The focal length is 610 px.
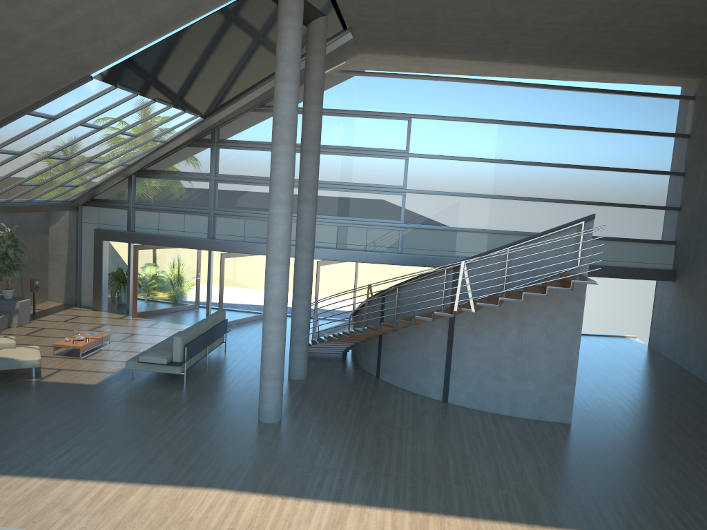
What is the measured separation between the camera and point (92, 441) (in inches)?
341

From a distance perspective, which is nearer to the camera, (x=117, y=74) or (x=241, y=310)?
(x=117, y=74)

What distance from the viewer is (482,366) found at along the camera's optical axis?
10.9m

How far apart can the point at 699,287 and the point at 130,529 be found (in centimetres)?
1344

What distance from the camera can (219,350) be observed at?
1383 centimetres

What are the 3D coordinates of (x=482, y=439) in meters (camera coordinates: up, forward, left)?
(-2.76, 9.64, -2.03)

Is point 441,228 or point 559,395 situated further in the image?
point 441,228

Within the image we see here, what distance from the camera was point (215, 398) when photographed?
10.7m

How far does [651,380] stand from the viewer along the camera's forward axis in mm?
13686

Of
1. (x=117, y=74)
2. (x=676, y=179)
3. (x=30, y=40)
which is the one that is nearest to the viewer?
(x=30, y=40)

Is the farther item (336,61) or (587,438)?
(336,61)

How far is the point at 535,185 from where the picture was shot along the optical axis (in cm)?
1562

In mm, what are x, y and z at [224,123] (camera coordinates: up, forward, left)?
(3625, 15721, 3306)

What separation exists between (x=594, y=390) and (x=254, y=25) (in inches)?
380

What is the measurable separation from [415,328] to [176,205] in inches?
317

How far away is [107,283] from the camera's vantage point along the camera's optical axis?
1706 cm

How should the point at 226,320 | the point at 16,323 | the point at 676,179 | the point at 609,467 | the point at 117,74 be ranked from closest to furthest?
the point at 609,467 → the point at 117,74 → the point at 226,320 → the point at 16,323 → the point at 676,179

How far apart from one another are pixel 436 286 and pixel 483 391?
6.74ft

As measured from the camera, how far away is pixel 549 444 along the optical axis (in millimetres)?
9663

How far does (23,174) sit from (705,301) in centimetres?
1522

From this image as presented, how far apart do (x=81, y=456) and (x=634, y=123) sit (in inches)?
571

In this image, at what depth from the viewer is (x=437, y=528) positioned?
6968mm

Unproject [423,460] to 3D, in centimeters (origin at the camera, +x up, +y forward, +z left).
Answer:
(-280, 875, -100)
